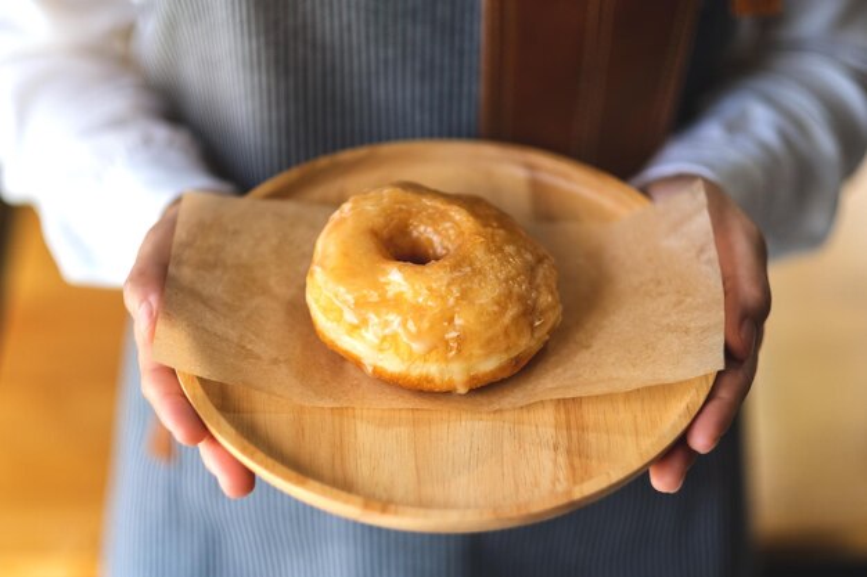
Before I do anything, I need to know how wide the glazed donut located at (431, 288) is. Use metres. About 0.096 m across.
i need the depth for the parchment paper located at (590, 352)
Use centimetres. It's about 54.4 cm away.
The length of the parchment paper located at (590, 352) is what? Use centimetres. 21.8 cm, roughly.
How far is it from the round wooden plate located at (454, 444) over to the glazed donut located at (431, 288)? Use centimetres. They're about 6.0 cm apart.
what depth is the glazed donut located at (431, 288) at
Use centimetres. 52.7 cm or so.
